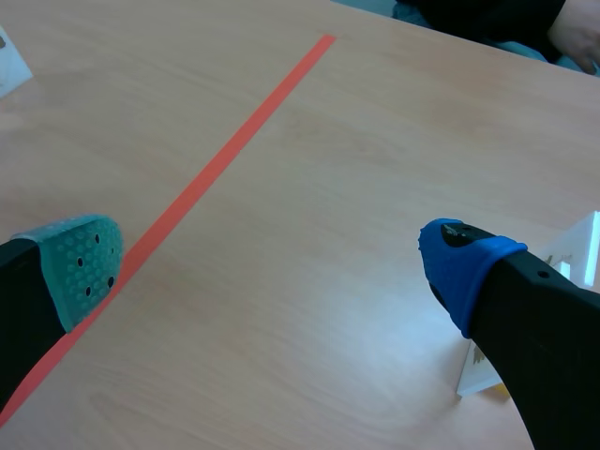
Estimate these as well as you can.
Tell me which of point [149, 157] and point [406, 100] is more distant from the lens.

It would be point [406, 100].

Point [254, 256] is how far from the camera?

It's 13.4 inches away.

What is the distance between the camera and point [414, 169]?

Somewhere near 16.0 inches.

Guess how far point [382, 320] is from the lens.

Looks like 12.3 inches.

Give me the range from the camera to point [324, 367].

Depth: 11.4 inches.

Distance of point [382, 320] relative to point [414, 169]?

Roughly 7.1 inches in a straight line.

